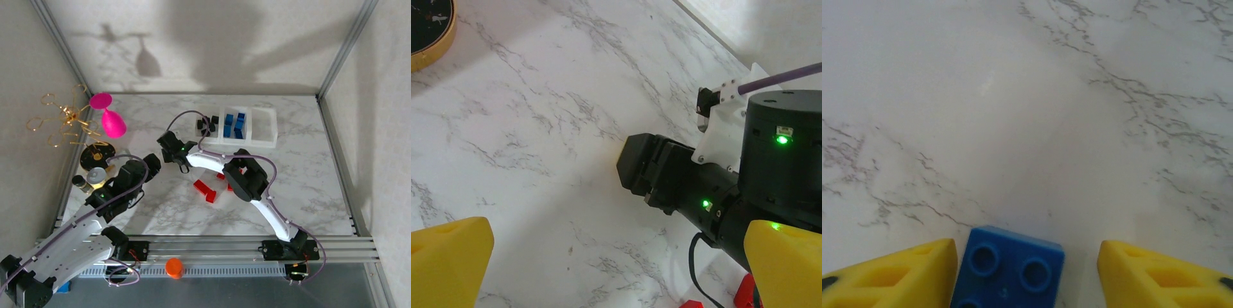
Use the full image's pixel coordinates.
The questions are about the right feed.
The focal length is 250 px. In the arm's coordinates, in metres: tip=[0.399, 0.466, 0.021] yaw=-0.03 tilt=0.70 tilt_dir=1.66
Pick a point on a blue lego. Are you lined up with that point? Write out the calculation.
Blue lego: at (1005, 269)
Spot straight below the gripper: (1029, 253)
Offset right in the picture ≈ -0.006 m
Offset up in the picture ≈ -0.004 m
Picture right, in the arm's axes = (cos(yaw), sin(yaw)) = (cos(-0.03), sin(-0.03)) = (1.000, -0.030)
Picture up, in the arm's axes = (-sin(yaw), cos(yaw)) = (0.030, 1.000)
Move = offset right × picture right + offset up × picture up = -0.006 × (1.000, -0.030) + (-0.004) × (0.030, 1.000) = (-0.006, -0.004) m
New position = tip + move = (0.399, 0.466) + (-0.006, -0.004) = (0.393, 0.462) m
Length of the move = √((-0.006)² + (-0.004)²) = 0.007 m
Lined up (within 0.02 m)? 0.007 < 0.02, so yes
